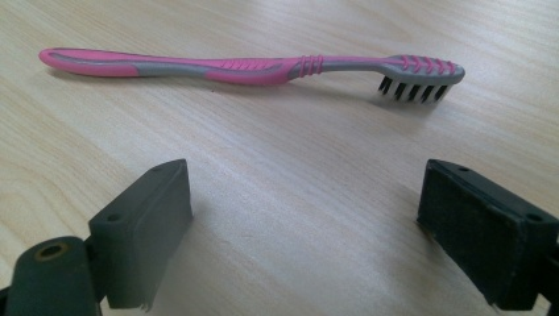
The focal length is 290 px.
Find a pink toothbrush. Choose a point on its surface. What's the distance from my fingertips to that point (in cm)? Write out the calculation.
Where the fingertips would meet: at (301, 174), depth ≈ 11.2 cm
Pink toothbrush: at (251, 67), depth ≈ 12.4 cm
Forward = object depth − fingertip depth = 12.4 − 11.2 = 1.2 cm
Right of the fingertips ≈ -2.1 cm
Down from the fingertips ≈ -4.6 cm
Distance = √(forward² + right² + down²) = √(1.2² + (-2.1)² + (-4.6)²) = 5.2 cm
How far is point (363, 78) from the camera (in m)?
0.13
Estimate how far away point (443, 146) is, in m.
0.12
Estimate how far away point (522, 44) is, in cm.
14.4
